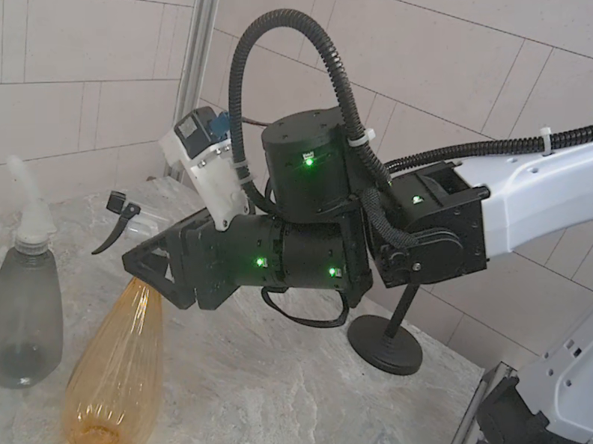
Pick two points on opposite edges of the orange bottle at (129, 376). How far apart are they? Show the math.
Real size ~ 8.5 cm
Edges: (83, 353), (161, 392)
Apparent size = sqrt((161 - 83)**2 + (392 - 353)**2) = 87 px
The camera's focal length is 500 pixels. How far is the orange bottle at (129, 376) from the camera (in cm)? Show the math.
Distance = focal length * real size / apparent size = 500 * 8.5 / 87 = 48.9 cm
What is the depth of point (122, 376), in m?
0.465
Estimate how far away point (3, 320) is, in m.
0.503
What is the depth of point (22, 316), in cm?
50.3
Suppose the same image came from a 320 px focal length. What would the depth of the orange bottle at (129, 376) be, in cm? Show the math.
Distance = focal length * real size / apparent size = 320 * 8.5 / 87 = 31.3 cm
